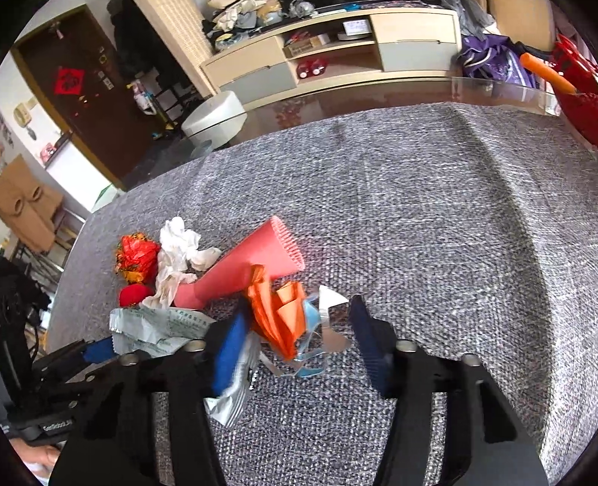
Q1. Distance of the spot at (327, 414) from the lens in inches? Number only.
A1. 3.9

Q2. Can you measure the crumpled orange wrapper located at (279, 313) to the spot at (221, 116) in inches? Number only.
A2. 45.4

Q3. I want to know how far the crumpled orange wrapper located at (279, 313) is from the camera. Give it in inches. Number only.
A3. 4.1

